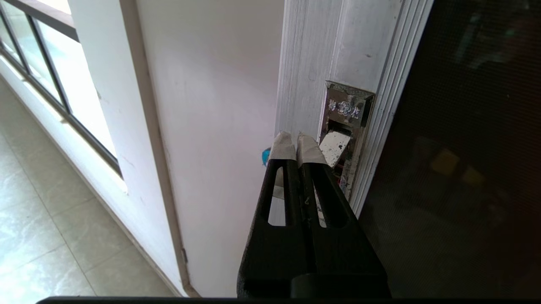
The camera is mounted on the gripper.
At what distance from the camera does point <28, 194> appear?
203.0 cm.
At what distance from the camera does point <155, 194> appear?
103.7 cm.
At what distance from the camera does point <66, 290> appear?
144.0 cm.
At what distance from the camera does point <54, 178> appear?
218.7 cm.
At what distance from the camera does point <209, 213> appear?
84.6 cm.
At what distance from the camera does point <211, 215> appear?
83.9 cm.
